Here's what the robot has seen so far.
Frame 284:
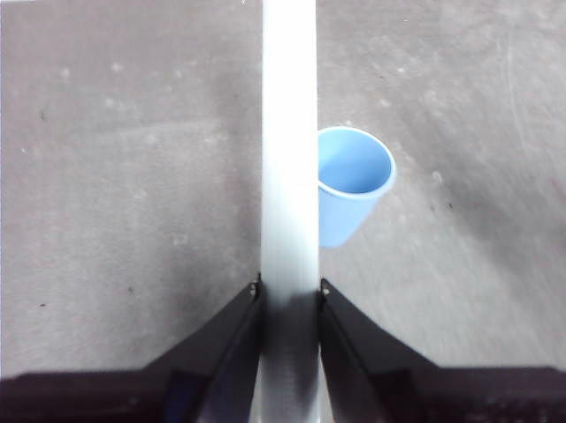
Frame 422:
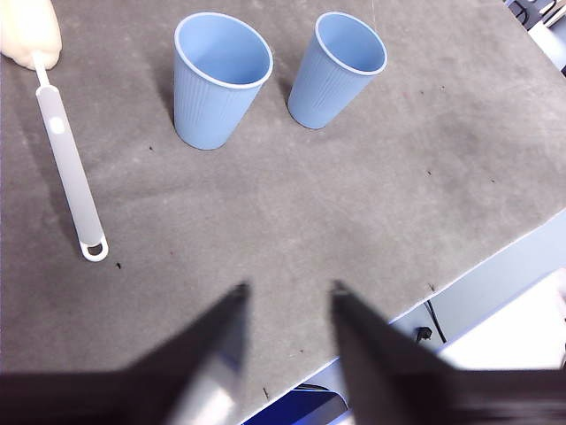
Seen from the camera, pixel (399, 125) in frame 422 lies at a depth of 0.55 m.
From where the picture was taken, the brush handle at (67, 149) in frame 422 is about 0.34 m away.
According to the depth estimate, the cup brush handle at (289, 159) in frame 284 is 0.12 m from the camera.
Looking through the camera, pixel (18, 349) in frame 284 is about 0.34 m away.
